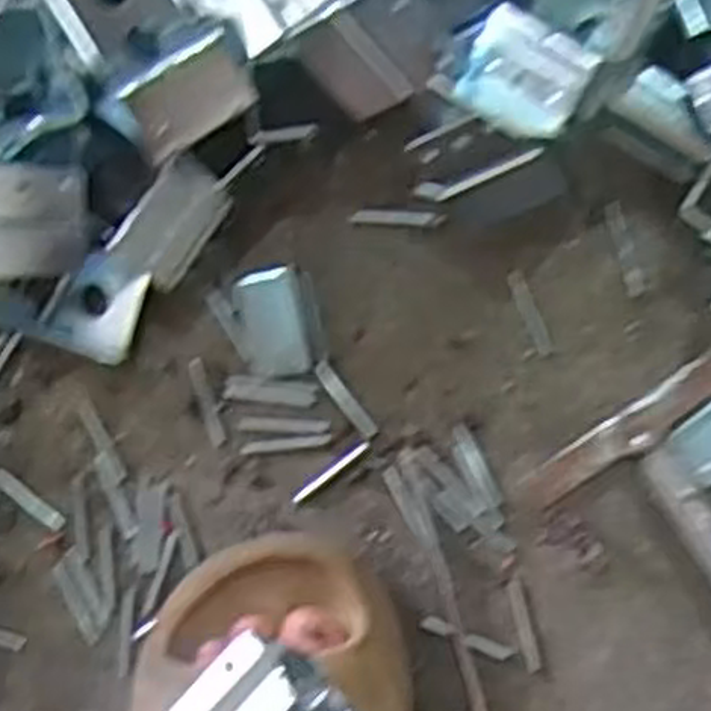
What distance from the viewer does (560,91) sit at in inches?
15.12

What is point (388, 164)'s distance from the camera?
46.6cm

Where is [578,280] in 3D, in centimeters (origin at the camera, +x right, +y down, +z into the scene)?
(9.2, -3.1, 45.5)

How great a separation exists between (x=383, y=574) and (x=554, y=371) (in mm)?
111

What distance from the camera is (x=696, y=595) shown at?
1.460 feet

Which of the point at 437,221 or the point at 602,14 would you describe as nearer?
the point at 602,14

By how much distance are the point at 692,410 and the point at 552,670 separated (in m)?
0.123

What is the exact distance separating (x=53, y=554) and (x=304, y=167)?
0.658 ft

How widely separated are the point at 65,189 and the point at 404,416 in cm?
16.3

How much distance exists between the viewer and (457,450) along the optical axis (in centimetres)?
45.9

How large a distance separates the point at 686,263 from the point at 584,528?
0.116 m

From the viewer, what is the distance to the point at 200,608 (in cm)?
44.0

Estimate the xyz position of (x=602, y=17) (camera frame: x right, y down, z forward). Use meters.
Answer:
(0.093, -0.126, 0.419)

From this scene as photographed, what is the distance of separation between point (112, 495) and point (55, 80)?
0.565ft

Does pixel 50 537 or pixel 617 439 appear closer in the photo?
pixel 617 439

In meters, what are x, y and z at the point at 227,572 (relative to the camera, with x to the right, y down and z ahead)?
(-0.052, 0.088, 0.444)

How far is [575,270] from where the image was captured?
45.5cm

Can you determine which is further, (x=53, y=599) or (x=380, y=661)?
(x=53, y=599)

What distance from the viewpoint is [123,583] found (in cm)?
47.6

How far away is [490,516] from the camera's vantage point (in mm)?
456

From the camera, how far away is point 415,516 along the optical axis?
17.84 inches
